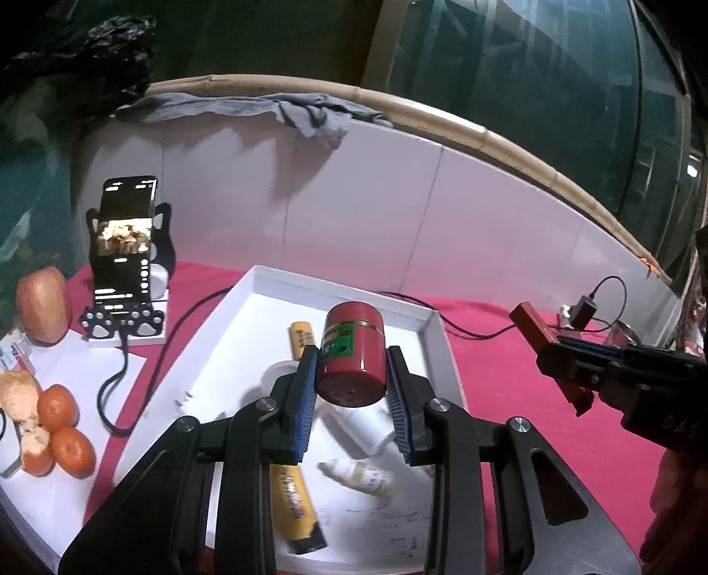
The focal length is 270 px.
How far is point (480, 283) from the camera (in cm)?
46.0
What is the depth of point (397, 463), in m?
0.197
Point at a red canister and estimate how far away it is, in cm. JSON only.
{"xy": [352, 356], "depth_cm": 9.9}
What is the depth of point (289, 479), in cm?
14.8
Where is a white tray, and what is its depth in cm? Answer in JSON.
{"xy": [436, 335], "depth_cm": 32.3}
